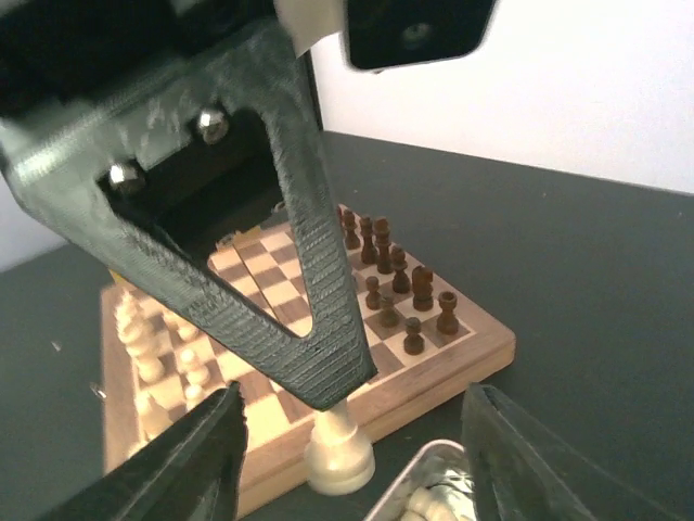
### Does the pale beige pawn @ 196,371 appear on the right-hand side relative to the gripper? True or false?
False

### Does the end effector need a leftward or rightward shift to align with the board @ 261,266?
Should be left.

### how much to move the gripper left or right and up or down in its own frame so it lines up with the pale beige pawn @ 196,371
It's 0.113 meters left and 0.136 meters down in the gripper's frame.

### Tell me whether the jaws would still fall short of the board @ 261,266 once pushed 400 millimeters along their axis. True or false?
False

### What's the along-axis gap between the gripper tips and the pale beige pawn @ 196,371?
0.170 meters along the approach axis.

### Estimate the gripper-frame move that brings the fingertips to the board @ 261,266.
Using the gripper's own axes, the move from the fingertips to the board @ 261,266 is 0.091 meters left, 0.122 meters down and 0.315 meters forward.

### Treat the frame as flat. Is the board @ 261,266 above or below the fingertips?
The board @ 261,266 appears above the fingertips in the frame.

